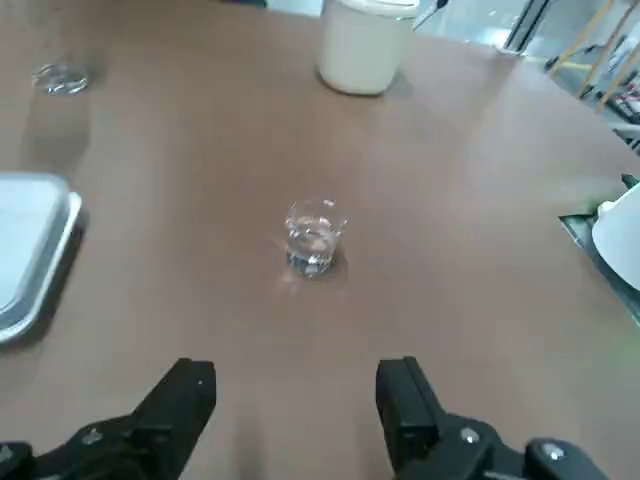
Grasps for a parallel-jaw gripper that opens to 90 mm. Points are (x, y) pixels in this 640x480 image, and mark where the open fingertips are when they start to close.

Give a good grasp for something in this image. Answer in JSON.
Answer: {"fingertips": [[278, 229], [340, 257]]}

